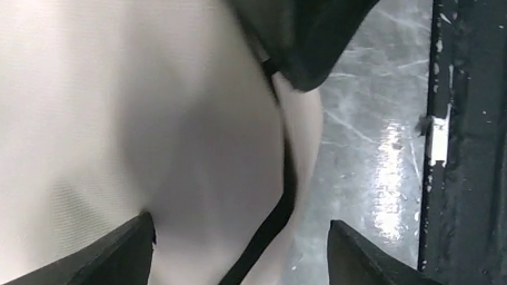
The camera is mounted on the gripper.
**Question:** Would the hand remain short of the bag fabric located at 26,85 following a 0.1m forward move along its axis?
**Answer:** no

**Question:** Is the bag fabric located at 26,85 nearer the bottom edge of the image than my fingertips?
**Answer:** no

